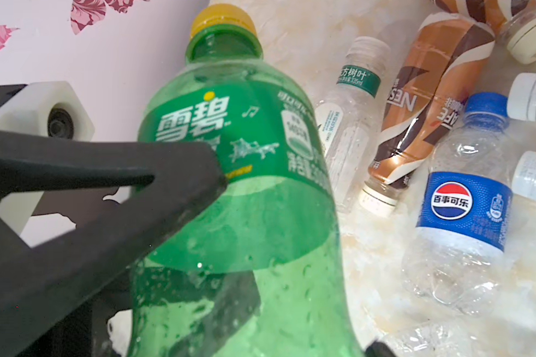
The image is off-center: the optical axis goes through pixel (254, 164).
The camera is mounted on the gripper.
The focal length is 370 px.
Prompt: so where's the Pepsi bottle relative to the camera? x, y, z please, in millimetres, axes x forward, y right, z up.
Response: 259, 148, -66

